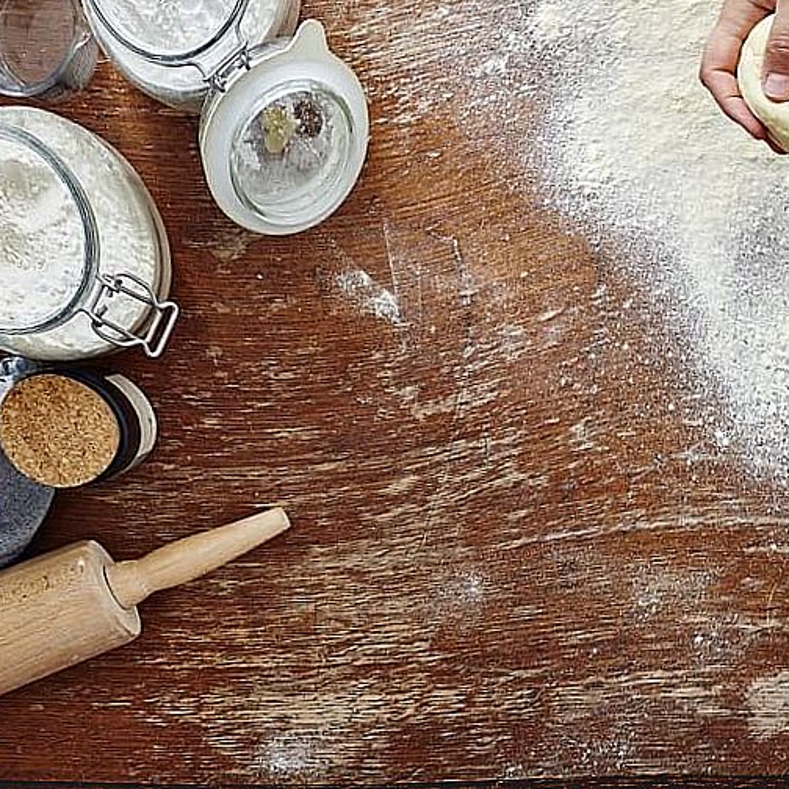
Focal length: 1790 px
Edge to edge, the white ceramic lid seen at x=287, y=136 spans 107 mm.
